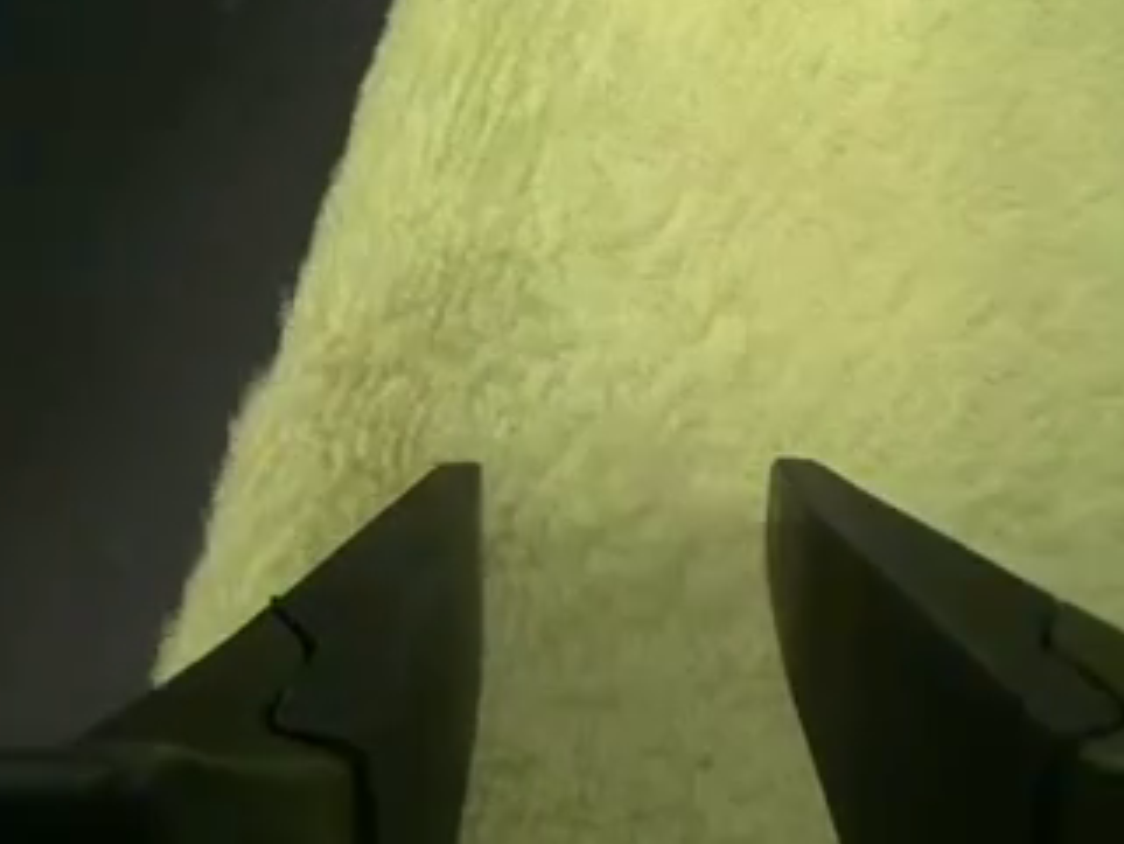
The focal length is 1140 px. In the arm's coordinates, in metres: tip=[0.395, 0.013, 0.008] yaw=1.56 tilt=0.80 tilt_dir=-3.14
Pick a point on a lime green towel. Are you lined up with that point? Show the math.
Lime green towel: at (943, 138)
Going straight down, the gripper lands at: (624, 553)
Error right in the picture ≈ 0.039 m
Error up in the picture ≈ 0.050 m
Picture right, in the arm's axes = (cos(yaw), sin(yaw)) = (cos(1.56), sin(1.56)) = (0.011, 1.000)
Picture up, in the arm's axes = (-sin(yaw), cos(yaw)) = (-1.000, 0.011)
Move = error right × picture right + error up × picture up = 0.039 × (0.011, 1.000) + 0.050 × (-1.000, 0.011) = (-0.050, 0.040) m
New position = tip + move = (0.395, 0.013) + (-0.050, 0.040) = (0.345, 0.053) m
Distance to move = √((-0.050)² + 0.040²) = 0.064 m
Lined up (within 0.02 m)? 0.064 ≥ 0.02, so no
